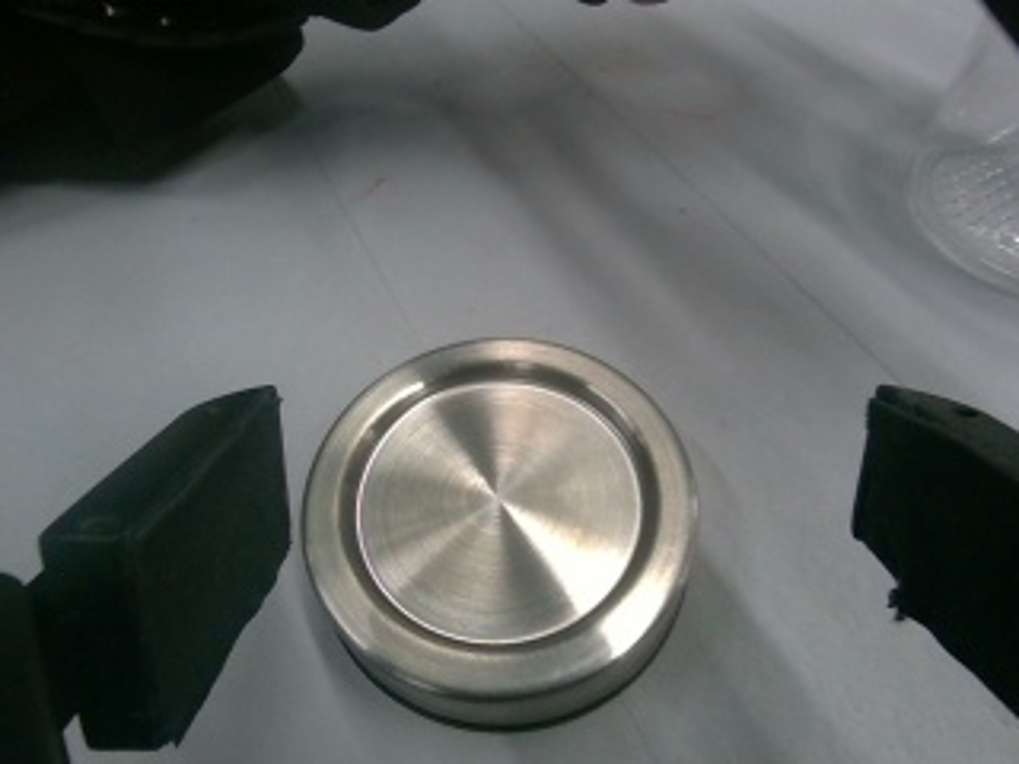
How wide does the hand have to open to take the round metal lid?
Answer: About 6.8 cm
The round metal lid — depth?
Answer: About 12.5 cm
